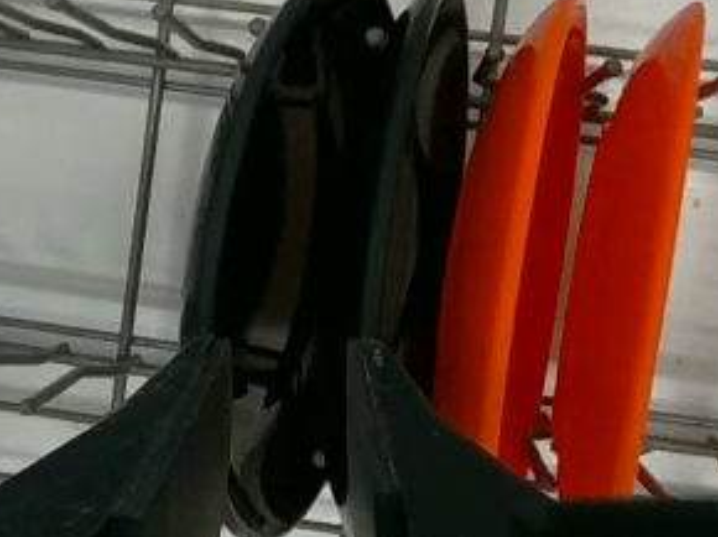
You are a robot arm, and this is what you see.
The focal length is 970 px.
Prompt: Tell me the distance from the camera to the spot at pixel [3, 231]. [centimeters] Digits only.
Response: 35.8

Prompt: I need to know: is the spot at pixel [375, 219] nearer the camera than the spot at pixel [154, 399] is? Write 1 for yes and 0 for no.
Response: 0

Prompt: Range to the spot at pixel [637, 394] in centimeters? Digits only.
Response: 18.2

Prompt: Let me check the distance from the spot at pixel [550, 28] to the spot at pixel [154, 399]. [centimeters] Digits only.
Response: 13.0

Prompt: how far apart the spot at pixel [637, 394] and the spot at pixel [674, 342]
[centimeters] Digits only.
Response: 18.0

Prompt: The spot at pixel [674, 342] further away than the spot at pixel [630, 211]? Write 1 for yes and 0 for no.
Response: 1

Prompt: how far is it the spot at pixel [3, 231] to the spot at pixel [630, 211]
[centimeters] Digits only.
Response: 25.2

